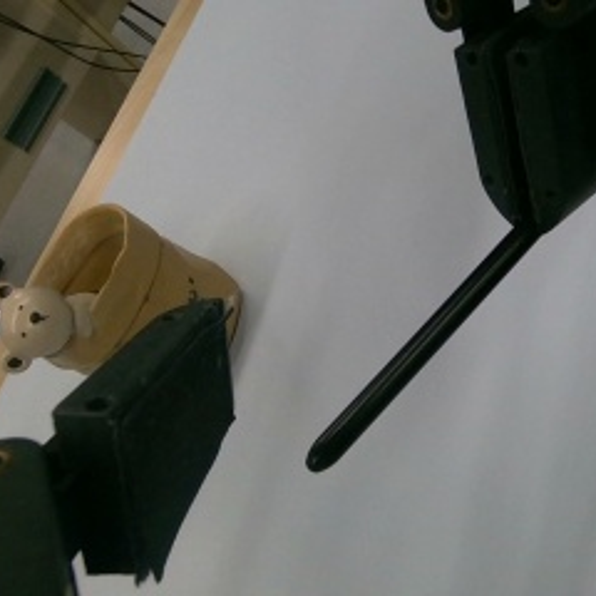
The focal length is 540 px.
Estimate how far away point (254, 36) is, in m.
0.421
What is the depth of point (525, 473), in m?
0.188
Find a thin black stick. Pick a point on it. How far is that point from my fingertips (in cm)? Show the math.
Where the fingertips would meet: at (427, 332), depth ≈ 11.4 cm
Thin black stick: at (455, 311), depth ≈ 11.3 cm
Ahead = object depth − fingertip depth = 11.3 − 11.4 = -0.1 cm
Right of the fingertips ≈ 0.6 cm
Down from the fingertips ≈ -0.4 cm
Total distance = √(ahead² + right² + down²) = √((-0.1)² + 0.6² + (-0.4)²) = 0.7 cm
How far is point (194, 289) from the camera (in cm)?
26.3
